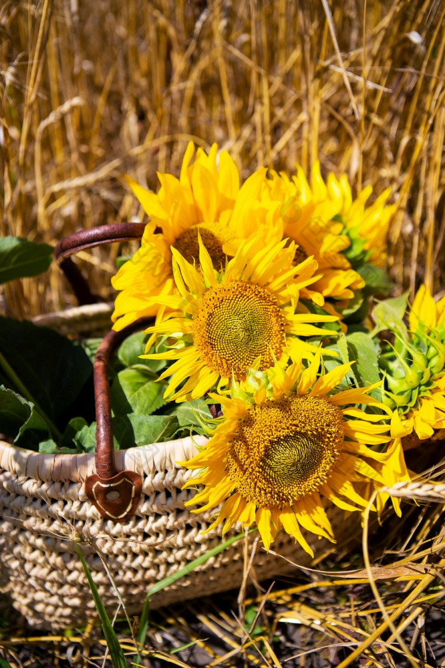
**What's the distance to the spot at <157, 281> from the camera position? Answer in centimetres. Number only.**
60.2

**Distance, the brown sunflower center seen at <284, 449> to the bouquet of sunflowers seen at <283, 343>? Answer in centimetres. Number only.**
9.6

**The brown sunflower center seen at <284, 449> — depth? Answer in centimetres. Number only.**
53.9

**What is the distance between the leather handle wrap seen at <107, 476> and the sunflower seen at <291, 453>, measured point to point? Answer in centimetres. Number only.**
15.1

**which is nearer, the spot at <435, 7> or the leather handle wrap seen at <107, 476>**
leather handle wrap seen at <107, 476>

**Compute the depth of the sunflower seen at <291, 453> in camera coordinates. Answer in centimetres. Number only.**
53.9

